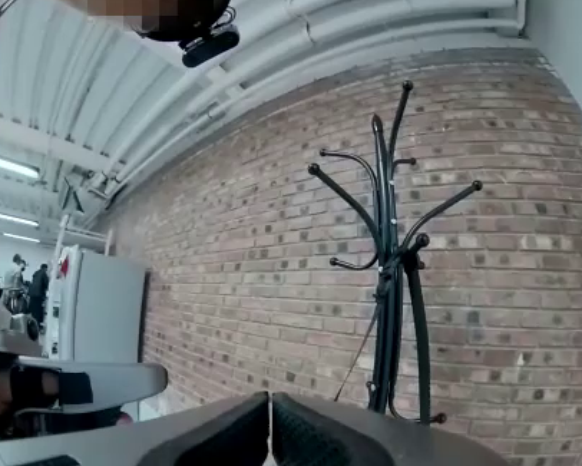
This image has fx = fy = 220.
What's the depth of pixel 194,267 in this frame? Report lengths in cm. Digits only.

122.5

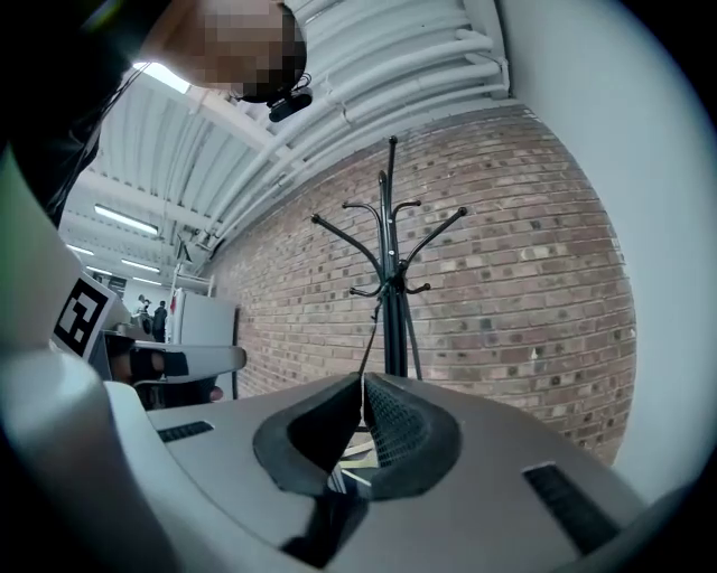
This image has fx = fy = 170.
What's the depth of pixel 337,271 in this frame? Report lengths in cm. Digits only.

91.2

